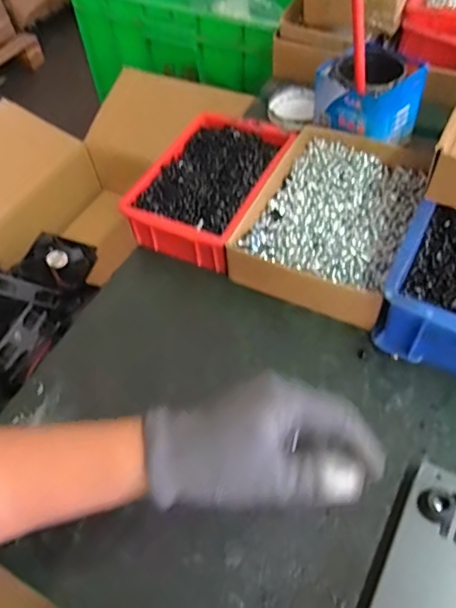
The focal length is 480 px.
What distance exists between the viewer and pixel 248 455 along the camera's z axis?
0.916 ft

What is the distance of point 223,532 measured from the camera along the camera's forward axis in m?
0.372

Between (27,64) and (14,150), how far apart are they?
1.728m

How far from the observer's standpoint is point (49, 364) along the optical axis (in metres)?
0.469

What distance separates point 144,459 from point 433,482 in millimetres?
228

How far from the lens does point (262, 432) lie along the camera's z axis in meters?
0.284

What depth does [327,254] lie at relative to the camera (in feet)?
1.591

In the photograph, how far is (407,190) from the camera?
0.538 meters

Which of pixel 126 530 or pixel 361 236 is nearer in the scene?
pixel 126 530

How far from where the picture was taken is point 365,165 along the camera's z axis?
0.562 m

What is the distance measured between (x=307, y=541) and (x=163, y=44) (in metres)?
0.887

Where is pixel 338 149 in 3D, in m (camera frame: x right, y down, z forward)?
(0.130, -0.181, 0.567)

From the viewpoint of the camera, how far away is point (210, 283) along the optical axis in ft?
1.706

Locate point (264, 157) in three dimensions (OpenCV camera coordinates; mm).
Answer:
(41, -165, 545)

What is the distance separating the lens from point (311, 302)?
47.9 cm

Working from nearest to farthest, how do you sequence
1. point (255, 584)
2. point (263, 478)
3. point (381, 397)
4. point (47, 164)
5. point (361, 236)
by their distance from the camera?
1. point (263, 478)
2. point (255, 584)
3. point (381, 397)
4. point (361, 236)
5. point (47, 164)

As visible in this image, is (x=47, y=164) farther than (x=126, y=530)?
Yes

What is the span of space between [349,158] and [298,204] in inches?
3.67

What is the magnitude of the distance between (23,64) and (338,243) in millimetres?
2237

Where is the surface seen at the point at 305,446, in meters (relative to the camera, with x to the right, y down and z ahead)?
(0.045, 0.083, 0.282)

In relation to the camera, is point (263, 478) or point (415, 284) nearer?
point (263, 478)

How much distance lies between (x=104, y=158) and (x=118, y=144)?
37 mm

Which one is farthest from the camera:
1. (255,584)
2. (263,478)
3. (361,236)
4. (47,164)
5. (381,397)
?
(47,164)
